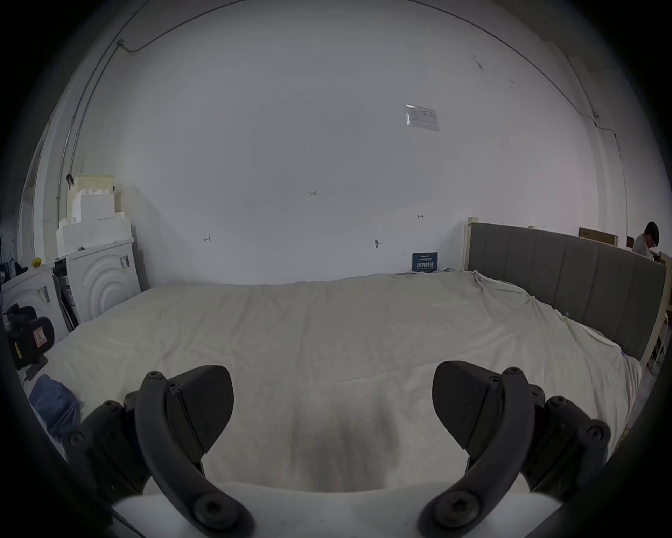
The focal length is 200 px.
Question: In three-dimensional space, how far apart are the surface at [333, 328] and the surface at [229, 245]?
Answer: Roughly 82.0 centimetres.

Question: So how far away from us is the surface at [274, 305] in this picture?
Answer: Roughly 74.0 centimetres.

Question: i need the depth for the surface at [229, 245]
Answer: Roughly 103.2 centimetres.

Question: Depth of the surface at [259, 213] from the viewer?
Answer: Roughly 100.5 centimetres.

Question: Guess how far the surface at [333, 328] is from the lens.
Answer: Roughly 57.0 centimetres.

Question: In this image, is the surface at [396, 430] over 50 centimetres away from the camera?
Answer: No.

